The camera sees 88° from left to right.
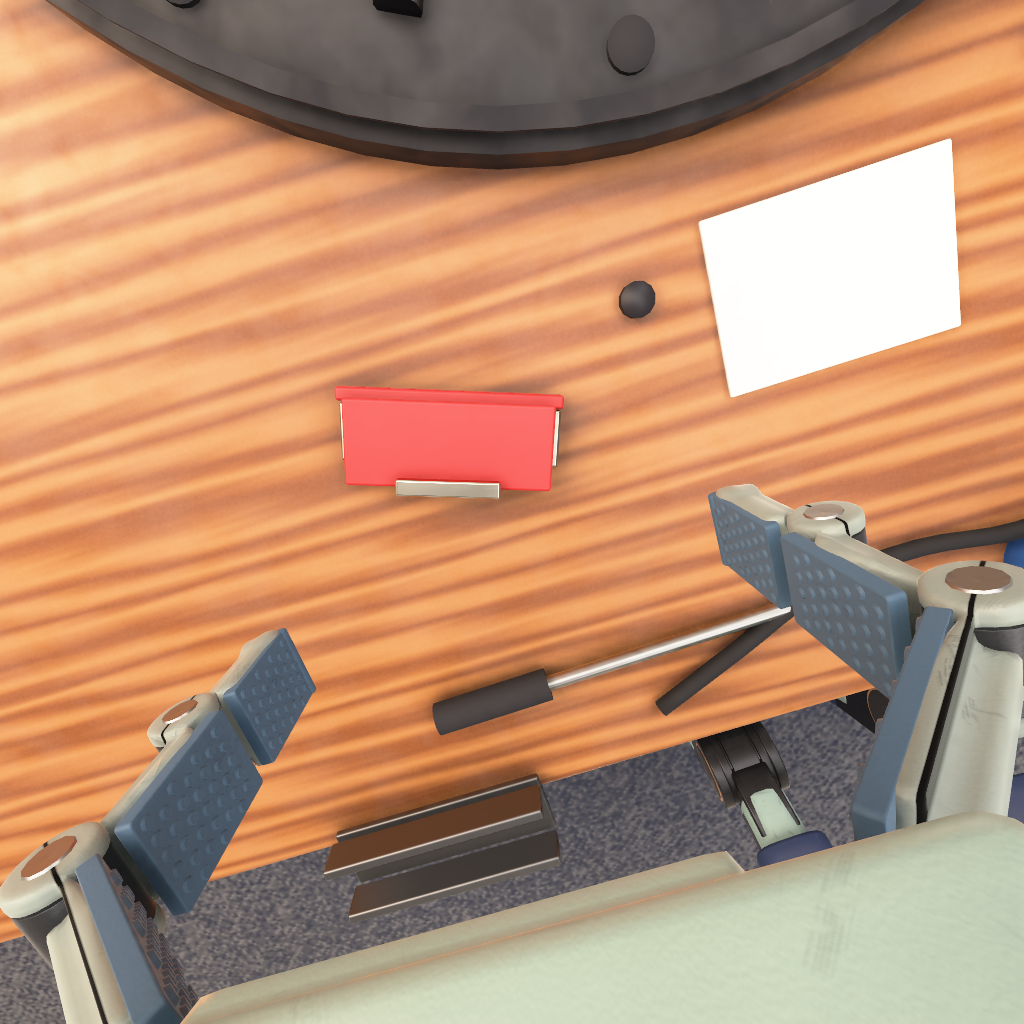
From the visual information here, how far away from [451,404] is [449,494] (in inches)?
2.00

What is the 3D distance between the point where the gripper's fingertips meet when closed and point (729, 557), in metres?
0.070

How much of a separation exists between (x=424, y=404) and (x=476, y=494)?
0.058m

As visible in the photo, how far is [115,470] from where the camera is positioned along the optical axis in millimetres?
318

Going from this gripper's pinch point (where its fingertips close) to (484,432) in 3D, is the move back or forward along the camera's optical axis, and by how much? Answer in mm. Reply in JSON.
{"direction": "forward", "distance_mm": 130}

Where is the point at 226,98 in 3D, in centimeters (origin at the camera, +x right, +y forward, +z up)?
(-13.5, 24.9, 19.6)

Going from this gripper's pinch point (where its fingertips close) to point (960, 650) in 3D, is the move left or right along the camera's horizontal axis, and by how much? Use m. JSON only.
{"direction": "right", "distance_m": 0.067}

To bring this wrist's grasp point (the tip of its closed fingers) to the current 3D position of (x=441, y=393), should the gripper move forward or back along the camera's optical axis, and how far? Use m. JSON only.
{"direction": "forward", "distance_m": 0.129}

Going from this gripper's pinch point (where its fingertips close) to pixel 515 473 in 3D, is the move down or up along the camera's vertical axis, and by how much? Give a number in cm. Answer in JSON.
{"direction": "up", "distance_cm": 4.9}

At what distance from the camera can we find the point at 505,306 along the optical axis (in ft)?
0.984

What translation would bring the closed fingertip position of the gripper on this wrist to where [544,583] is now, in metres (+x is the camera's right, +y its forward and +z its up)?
(0.024, 0.182, -0.021)

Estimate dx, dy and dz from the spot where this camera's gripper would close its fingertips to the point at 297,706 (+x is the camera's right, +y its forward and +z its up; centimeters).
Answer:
(-6.3, -0.8, -3.3)

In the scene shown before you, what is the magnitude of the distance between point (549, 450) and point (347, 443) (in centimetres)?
11.5

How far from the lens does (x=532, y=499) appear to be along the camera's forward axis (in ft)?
1.094

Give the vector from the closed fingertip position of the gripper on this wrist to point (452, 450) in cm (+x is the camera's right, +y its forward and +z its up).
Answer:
(-3.1, 13.2, 6.2)

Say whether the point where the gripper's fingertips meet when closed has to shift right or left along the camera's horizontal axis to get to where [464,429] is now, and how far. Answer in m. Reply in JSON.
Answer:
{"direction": "left", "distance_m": 0.024}

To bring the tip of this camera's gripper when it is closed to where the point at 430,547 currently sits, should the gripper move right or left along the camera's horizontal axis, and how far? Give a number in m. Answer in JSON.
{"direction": "left", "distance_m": 0.050}

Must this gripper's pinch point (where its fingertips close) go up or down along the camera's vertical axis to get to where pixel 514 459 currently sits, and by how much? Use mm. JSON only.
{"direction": "up", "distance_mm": 57}

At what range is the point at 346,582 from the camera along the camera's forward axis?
345mm

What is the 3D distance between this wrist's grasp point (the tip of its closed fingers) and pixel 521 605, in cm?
19.0
